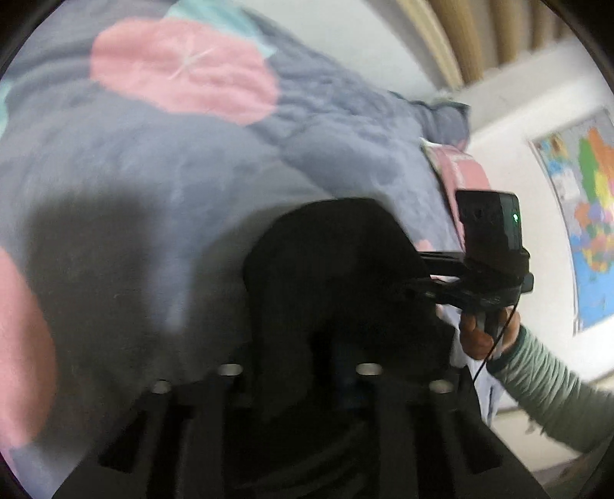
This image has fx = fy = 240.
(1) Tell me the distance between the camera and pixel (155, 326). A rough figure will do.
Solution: 106 mm.
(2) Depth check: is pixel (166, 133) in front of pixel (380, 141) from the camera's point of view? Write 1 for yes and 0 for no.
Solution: 1
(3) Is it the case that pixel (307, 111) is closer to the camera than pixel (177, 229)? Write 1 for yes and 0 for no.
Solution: 0
